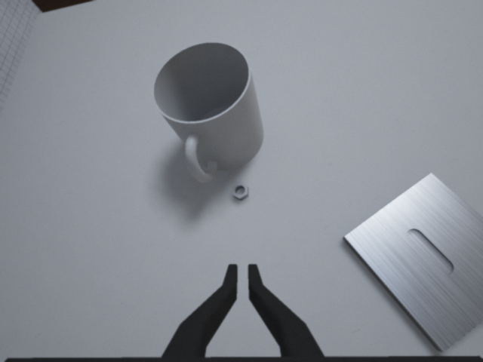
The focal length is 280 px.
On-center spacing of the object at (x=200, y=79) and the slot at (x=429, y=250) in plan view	23 cm
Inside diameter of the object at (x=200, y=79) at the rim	9 cm
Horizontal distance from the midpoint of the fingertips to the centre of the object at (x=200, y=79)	17 cm
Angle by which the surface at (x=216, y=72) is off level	90 deg
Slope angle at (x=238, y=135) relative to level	89 deg
